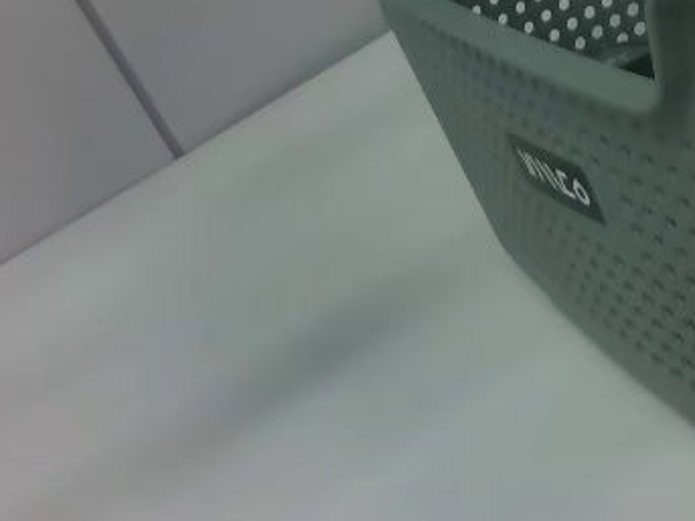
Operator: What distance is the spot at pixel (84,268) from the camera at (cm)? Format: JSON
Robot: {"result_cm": 74.5}
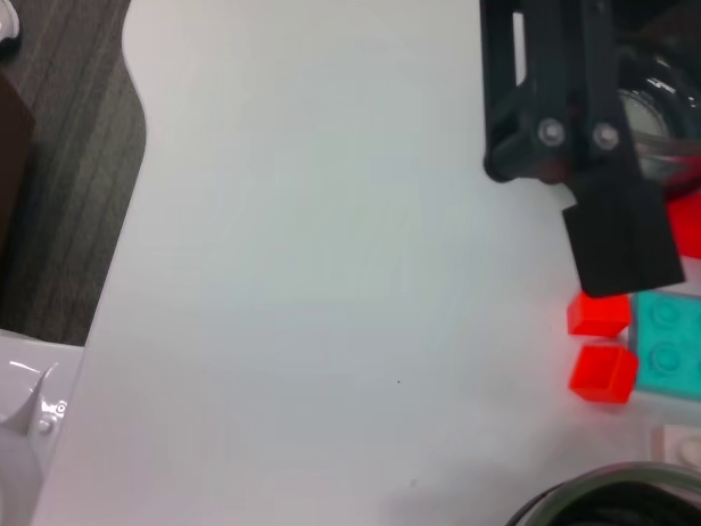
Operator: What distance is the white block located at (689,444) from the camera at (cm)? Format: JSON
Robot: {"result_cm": 20.9}
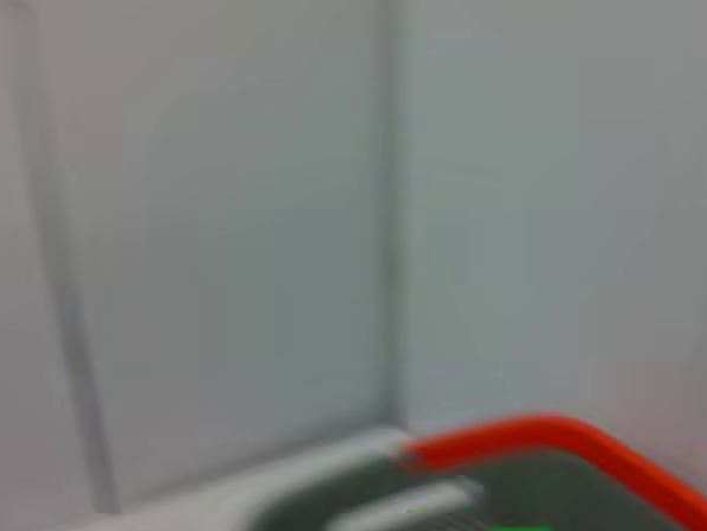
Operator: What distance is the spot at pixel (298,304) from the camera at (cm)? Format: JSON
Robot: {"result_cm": 73.1}
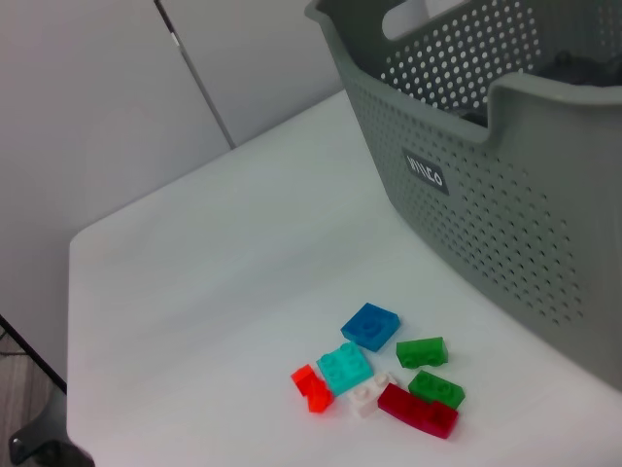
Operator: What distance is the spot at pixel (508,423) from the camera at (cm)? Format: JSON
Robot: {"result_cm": 34.7}
